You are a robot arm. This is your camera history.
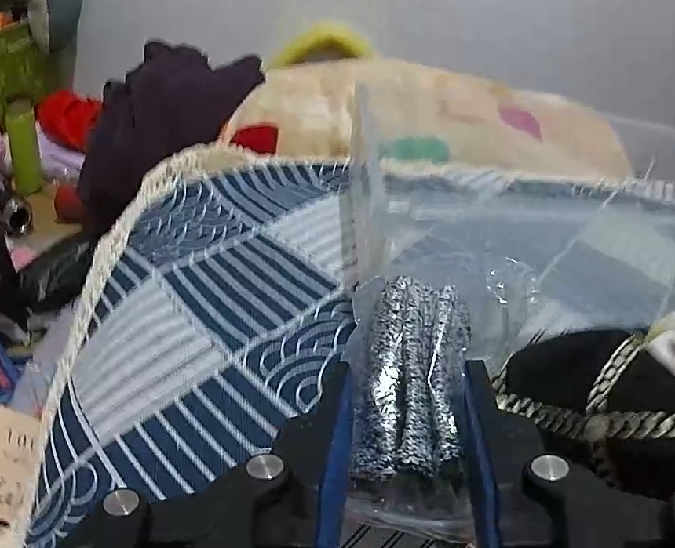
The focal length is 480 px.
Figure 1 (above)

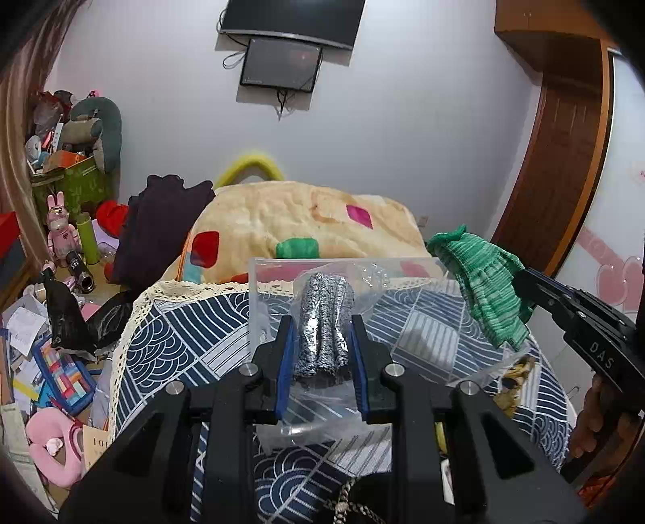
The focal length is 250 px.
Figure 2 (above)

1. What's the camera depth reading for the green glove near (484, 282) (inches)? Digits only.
5.9
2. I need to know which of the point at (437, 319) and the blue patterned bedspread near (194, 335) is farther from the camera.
point at (437, 319)
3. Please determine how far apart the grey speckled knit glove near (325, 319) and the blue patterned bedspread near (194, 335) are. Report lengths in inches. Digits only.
7.4
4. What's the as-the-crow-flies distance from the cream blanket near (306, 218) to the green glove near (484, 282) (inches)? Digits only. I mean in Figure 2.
21.8
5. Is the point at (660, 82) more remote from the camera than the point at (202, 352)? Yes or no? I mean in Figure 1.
yes
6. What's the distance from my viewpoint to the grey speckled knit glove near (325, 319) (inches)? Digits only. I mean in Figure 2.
4.4
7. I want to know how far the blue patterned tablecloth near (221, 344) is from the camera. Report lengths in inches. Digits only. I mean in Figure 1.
8.7
